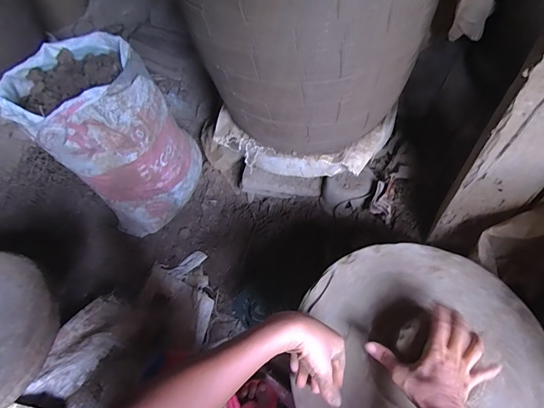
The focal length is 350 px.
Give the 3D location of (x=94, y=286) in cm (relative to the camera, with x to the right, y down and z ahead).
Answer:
(-46.5, 22.4, 92.1)

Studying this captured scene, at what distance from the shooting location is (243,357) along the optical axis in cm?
32.4

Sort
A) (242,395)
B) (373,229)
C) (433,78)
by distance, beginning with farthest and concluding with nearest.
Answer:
(433,78), (373,229), (242,395)

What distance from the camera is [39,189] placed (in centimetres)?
108.8

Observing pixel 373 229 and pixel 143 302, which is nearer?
pixel 373 229

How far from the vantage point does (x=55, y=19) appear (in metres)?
1.259

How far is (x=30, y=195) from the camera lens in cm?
108.5

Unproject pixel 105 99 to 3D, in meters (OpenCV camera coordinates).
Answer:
(-0.327, -0.202, 0.735)

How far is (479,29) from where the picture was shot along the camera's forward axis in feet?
2.827

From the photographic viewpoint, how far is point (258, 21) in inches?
18.84

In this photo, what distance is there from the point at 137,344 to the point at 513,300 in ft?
2.533

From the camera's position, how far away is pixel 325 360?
351 mm

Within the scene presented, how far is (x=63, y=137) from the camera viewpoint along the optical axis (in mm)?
737

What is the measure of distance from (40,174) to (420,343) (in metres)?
1.143

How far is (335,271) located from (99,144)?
0.555 meters

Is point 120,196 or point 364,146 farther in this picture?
point 120,196

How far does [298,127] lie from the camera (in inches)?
25.52

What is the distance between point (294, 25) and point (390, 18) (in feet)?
0.425

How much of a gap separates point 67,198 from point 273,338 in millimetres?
985

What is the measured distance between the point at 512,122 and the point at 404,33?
195 millimetres

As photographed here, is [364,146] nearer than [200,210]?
Yes

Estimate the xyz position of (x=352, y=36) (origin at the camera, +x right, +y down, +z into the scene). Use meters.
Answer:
(0.110, -0.221, 0.488)

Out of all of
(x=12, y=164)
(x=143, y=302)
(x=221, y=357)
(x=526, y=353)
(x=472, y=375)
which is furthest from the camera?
(x=12, y=164)
